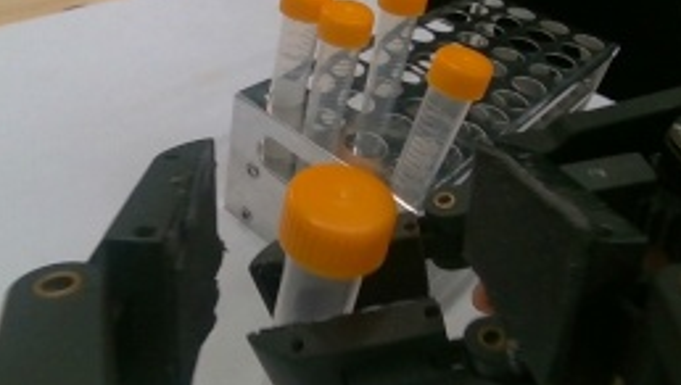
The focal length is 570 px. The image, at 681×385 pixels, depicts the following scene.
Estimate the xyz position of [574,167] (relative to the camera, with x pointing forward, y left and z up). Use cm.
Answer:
(13.5, -5.2, 0.6)

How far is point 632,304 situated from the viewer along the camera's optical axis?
0.071 metres

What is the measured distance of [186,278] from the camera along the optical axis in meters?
0.083

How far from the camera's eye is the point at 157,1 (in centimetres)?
47.2

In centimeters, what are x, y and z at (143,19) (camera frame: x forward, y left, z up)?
(44.3, 15.8, 13.9)

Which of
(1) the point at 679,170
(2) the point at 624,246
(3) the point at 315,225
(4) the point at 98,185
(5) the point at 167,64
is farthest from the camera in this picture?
(5) the point at 167,64

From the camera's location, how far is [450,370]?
0.391 feet

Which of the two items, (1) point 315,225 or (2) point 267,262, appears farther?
(2) point 267,262

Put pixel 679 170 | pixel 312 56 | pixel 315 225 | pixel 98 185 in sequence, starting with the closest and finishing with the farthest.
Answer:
pixel 315 225 < pixel 679 170 < pixel 312 56 < pixel 98 185

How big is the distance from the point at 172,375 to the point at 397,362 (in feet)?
0.167

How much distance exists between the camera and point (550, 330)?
0.078 m

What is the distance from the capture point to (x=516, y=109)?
0.959ft

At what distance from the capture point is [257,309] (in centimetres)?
26.1

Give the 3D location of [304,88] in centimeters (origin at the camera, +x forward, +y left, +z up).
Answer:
(25.9, 1.7, 4.7)

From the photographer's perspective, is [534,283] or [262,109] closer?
[534,283]

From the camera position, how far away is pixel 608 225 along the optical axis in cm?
7.3

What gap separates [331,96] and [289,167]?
0.042m

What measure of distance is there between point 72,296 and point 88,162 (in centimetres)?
26.9

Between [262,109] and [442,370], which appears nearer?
[442,370]

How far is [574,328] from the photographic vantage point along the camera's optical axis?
0.242 ft

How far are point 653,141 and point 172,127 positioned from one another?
27.3cm

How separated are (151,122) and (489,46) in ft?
0.686

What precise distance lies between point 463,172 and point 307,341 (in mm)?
151
